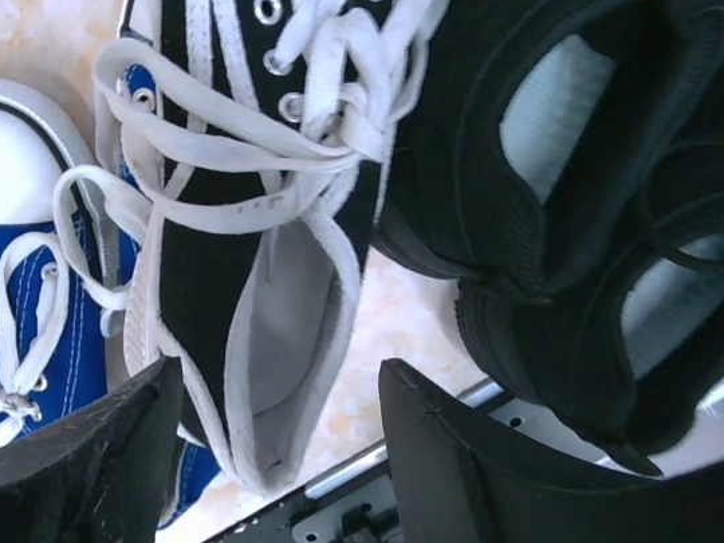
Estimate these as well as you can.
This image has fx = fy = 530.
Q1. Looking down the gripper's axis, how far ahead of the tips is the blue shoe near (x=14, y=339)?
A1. 5 centimetres.

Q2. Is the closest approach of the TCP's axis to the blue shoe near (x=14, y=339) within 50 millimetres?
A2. No.

